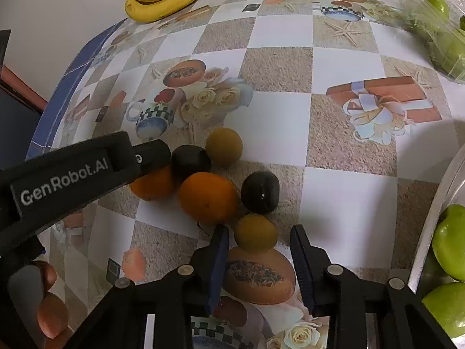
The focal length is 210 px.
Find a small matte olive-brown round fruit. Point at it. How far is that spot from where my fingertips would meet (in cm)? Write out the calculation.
Where the fingertips would meet: pixel (259, 234), depth ≈ 12.9 cm
Small matte olive-brown round fruit: pixel (256, 232), depth ≈ 11.3 cm
Ahead = object depth - fingertip depth = 11.3 - 12.9 = -1.6 cm
Right of the fingertips ≈ -0.2 cm
Down from the fingertips ≈ -0.6 cm
Total distance = √(ahead² + right² + down²) = √((-1.6)² + (-0.2)² + (-0.6)²) = 1.7 cm
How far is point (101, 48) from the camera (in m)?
0.316
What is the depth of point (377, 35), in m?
0.157
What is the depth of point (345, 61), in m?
0.155
